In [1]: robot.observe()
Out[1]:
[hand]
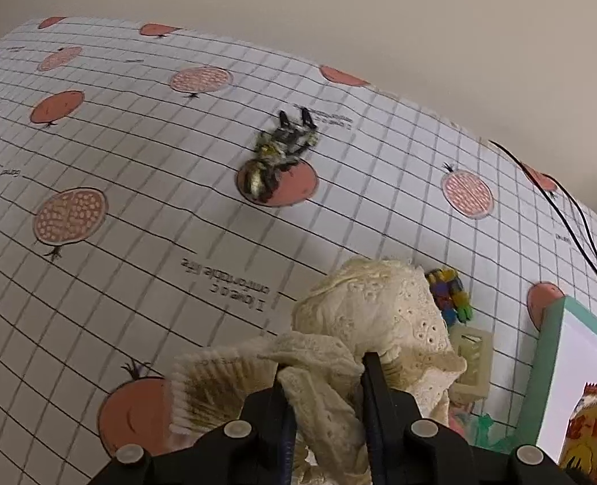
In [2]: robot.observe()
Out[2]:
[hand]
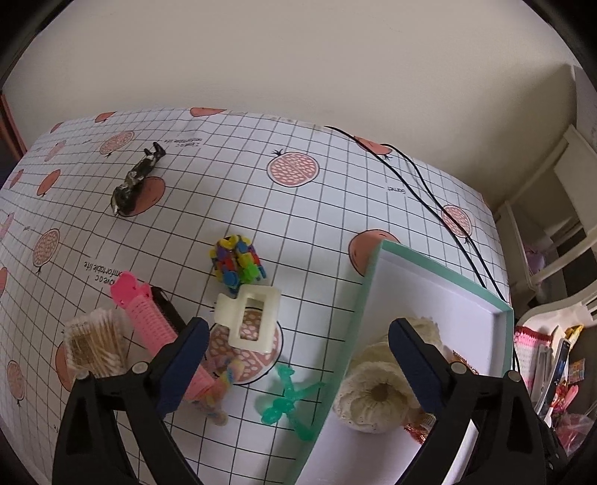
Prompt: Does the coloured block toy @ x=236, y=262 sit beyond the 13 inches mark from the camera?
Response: no

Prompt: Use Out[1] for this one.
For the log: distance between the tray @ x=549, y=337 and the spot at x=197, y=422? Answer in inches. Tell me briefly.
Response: Roughly 11 inches in a straight line.

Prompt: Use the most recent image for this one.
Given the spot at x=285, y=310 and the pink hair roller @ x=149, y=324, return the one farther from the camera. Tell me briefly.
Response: the spot at x=285, y=310

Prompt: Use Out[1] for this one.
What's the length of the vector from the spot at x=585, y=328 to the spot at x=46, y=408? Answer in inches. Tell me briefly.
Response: 19 inches or so.

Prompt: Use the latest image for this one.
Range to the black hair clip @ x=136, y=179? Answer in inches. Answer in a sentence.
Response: It's 8 inches away.

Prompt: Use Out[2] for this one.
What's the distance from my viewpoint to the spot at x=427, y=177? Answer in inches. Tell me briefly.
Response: About 13 inches from the camera.

